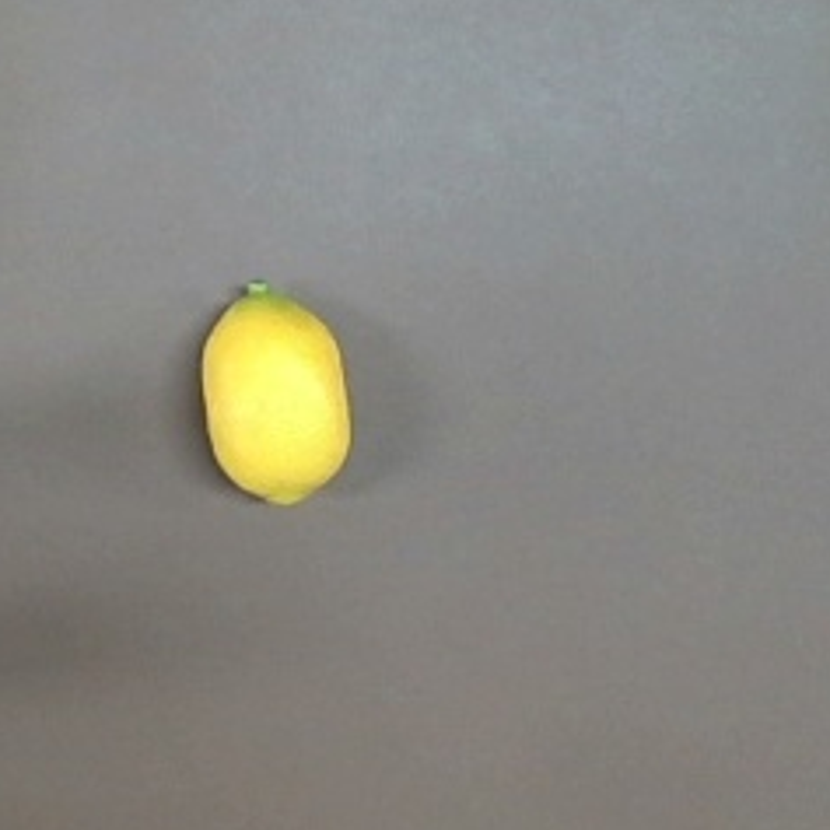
Question: Find the depth of the lemon. (Unit: centimeters) Roughly is fine.
Answer: 55 cm

Question: Give me the longest visible dimension of the lemon. (Unit: centimeters) Roughly is fine.
Answer: 9 cm

Question: Could you tell me whether the lemon would fit into a gap 11 cm wide?
Answer: Yes

